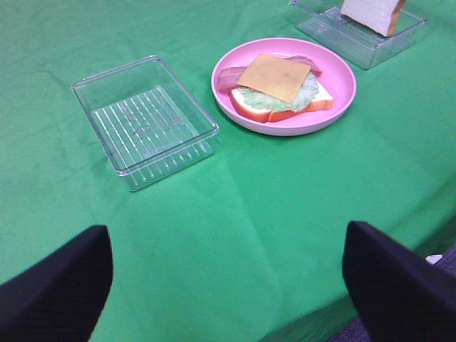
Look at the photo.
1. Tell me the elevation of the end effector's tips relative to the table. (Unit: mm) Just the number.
244
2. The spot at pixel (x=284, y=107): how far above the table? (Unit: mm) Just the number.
25
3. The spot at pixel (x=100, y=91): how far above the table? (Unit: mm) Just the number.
24
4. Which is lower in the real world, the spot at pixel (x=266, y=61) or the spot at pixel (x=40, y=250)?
spot at pixel (x=40, y=250)
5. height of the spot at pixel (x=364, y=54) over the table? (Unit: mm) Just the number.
22
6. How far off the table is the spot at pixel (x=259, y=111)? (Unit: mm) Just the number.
23
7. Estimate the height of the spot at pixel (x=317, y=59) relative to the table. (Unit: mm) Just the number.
20
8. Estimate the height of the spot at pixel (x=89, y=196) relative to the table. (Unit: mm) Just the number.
0
